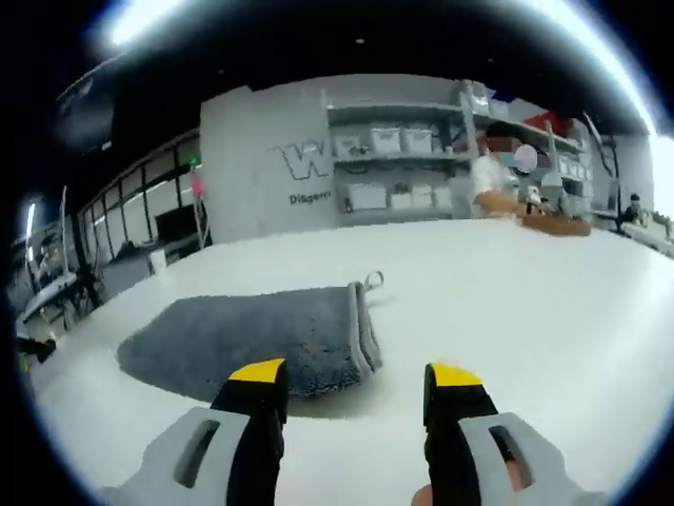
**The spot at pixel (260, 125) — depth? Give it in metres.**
2.265

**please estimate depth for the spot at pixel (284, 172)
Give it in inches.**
98.6

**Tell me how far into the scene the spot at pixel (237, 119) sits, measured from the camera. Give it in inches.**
83.8

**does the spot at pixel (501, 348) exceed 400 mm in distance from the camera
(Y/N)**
N.

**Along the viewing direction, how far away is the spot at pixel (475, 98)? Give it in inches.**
68.7

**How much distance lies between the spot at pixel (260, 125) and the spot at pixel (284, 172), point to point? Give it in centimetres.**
73.7

